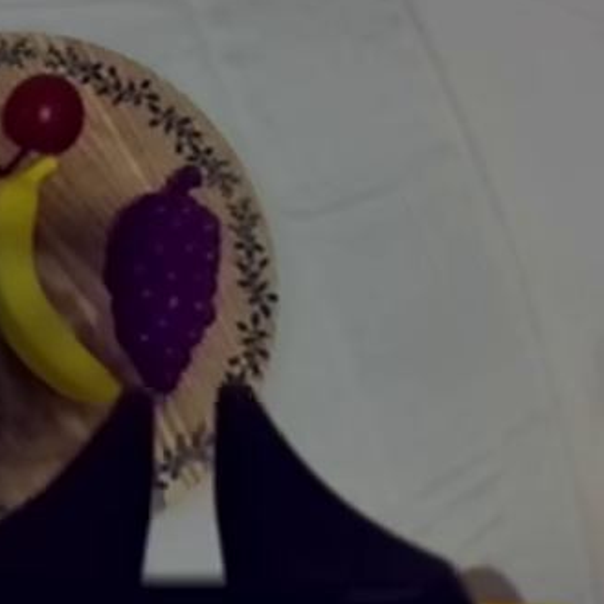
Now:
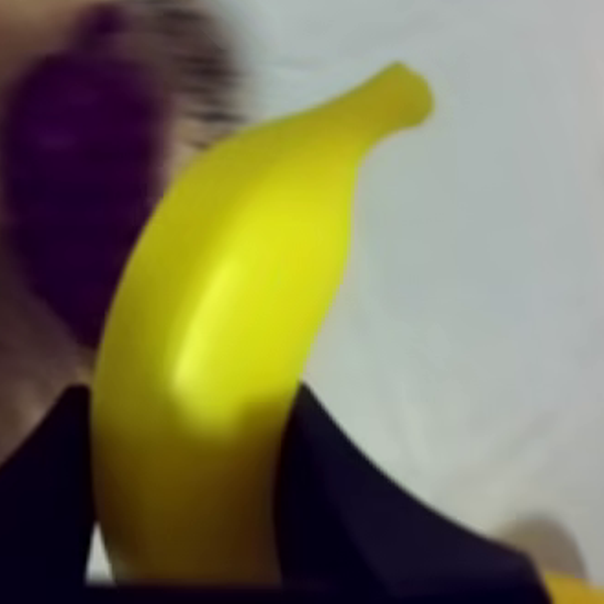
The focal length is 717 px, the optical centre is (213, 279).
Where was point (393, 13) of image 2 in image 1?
[368, 179]
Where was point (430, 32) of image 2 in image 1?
[393, 192]
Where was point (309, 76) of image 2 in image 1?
[310, 221]
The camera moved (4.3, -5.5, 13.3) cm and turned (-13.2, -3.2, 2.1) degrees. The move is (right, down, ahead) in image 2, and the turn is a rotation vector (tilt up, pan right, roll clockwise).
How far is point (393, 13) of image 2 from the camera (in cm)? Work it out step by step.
Same point in image 1: (368, 179)
Lens distortion: too large to triangulate
Estimated depth ≈ 32.9 cm
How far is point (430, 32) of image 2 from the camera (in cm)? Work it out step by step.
Same point in image 1: (393, 192)
Lens distortion: too large to triangulate
Estimated depth ≈ 33.7 cm
